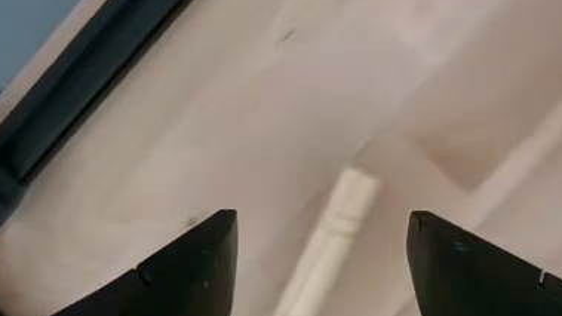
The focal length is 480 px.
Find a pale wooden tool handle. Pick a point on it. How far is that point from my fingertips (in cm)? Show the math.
Where the fingertips would meet: pixel (321, 231), depth ≈ 11.0 cm
Pale wooden tool handle: pixel (356, 187), depth ≈ 20.7 cm
Forward = object depth − fingertip depth = 20.7 − 11.0 = 9.7 cm
Right of the fingertips ≈ 2.4 cm
Down from the fingertips ≈ -0.2 cm
Straight-line distance = √(forward² + right² + down²) = √(9.7² + 2.4² + (-0.2)²) = 10.0 cm
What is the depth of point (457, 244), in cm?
8.6
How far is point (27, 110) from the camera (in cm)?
21.3
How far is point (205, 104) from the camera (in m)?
0.214
